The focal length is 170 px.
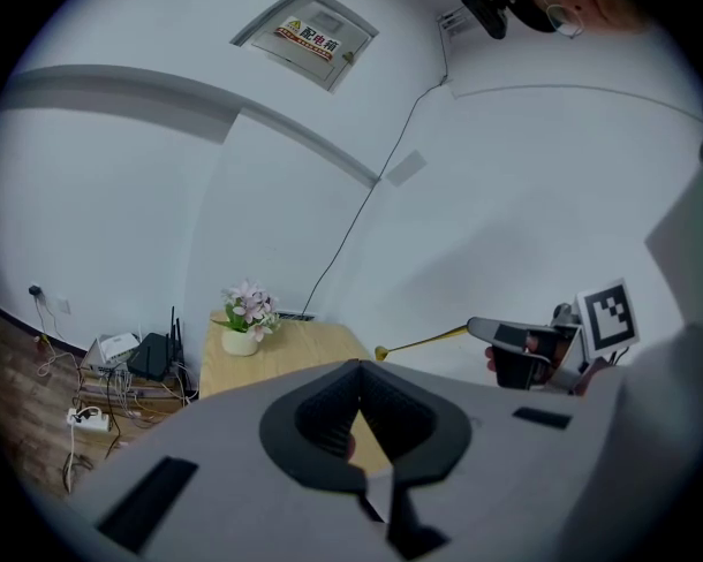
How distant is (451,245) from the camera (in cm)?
56.1

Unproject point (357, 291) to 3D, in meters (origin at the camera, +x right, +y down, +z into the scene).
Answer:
(0.032, 0.057, 0.891)

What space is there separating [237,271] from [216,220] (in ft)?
0.721

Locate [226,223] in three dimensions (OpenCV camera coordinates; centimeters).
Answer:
(-47.3, -21.1, 55.9)

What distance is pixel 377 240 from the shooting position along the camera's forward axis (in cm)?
84.5

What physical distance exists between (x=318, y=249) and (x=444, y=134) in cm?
84.2

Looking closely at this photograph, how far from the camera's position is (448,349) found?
503 mm

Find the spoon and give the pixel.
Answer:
(423, 343)

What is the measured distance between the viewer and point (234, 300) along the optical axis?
16.25 inches

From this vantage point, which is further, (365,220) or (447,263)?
(365,220)

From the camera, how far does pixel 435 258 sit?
1.977 ft

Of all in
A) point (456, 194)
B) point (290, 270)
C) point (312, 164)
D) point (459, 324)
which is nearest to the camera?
point (459, 324)

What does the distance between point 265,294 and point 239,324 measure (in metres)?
0.109

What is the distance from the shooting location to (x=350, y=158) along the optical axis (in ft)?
2.123

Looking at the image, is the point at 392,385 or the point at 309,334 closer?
the point at 392,385

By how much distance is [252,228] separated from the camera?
24.34 inches

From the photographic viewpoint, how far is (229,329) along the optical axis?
1.361ft

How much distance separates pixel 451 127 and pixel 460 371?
1.047 meters
